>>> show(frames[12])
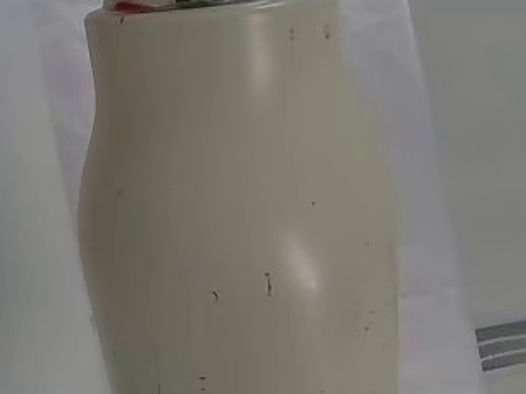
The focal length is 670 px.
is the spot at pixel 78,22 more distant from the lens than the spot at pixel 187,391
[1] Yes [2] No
1
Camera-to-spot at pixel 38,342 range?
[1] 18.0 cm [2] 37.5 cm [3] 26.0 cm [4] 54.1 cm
2
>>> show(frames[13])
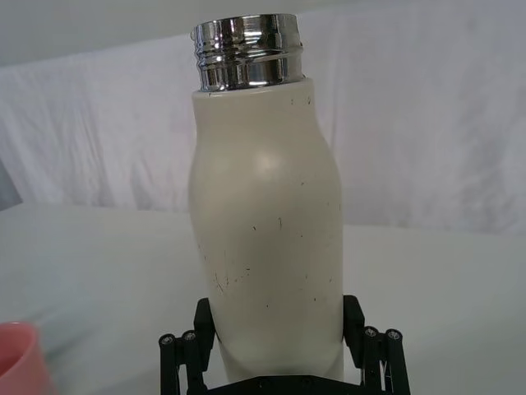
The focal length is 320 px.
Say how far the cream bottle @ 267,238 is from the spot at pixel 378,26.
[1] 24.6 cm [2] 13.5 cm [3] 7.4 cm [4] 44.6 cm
4
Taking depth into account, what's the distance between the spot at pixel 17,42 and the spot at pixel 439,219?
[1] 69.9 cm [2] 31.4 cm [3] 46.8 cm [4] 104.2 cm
4
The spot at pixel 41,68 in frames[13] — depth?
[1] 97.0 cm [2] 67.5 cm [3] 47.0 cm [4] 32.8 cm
2
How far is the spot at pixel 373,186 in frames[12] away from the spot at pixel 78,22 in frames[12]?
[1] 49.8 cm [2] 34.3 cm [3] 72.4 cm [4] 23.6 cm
1
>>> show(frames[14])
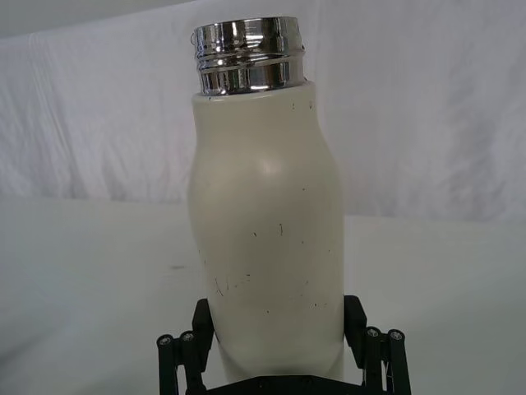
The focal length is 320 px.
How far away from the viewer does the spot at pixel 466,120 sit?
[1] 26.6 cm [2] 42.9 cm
2
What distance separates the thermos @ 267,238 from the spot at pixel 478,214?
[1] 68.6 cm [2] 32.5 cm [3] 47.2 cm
3
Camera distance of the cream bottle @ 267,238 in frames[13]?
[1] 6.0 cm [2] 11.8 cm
2
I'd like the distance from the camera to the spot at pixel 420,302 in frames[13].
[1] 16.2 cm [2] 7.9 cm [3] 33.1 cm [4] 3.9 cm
3
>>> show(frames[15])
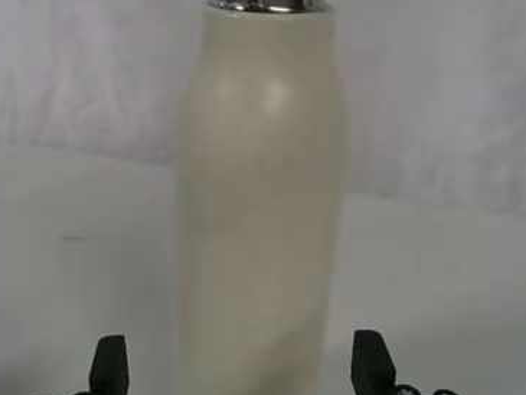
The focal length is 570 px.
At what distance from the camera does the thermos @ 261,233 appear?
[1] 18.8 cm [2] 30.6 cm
1
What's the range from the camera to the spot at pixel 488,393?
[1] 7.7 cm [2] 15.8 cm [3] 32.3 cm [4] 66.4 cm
3
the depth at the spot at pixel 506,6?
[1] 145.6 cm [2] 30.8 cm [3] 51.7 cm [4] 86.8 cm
3
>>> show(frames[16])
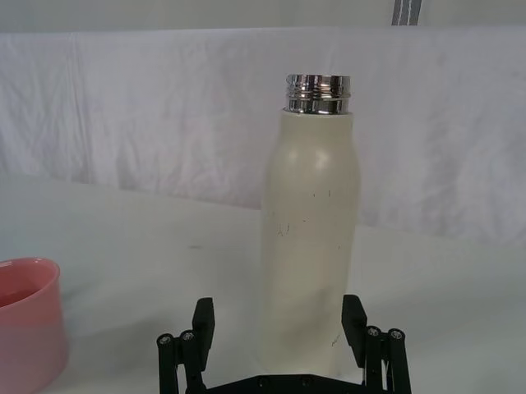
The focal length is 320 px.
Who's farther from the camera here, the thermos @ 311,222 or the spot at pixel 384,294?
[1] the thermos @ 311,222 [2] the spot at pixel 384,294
2
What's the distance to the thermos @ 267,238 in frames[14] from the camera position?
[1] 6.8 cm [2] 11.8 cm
2
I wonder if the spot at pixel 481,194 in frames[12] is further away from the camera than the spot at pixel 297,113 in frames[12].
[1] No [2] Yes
2
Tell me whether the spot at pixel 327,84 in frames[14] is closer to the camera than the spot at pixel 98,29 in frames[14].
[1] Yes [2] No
1
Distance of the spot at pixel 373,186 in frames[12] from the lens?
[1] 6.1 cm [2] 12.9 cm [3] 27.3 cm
2
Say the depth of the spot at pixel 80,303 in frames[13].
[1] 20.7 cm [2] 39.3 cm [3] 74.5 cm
2
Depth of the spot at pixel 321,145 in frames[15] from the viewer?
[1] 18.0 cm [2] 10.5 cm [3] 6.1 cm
1
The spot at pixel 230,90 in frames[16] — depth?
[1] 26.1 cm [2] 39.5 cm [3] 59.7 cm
3
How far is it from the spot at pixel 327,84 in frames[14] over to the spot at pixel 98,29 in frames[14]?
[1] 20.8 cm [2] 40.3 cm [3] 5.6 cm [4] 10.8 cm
2
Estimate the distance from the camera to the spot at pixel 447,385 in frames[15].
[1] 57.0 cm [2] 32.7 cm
2
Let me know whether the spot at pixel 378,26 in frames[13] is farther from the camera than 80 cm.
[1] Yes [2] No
2
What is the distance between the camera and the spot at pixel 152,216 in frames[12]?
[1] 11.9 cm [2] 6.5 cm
1
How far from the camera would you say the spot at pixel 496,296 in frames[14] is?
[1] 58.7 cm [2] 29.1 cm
2
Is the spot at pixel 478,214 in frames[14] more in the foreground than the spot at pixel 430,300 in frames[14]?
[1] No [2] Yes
1
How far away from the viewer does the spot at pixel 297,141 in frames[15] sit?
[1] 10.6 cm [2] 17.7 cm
2
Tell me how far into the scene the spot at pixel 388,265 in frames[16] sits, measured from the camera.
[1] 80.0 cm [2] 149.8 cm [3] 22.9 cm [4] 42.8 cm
4
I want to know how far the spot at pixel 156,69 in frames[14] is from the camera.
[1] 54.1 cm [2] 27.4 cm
1
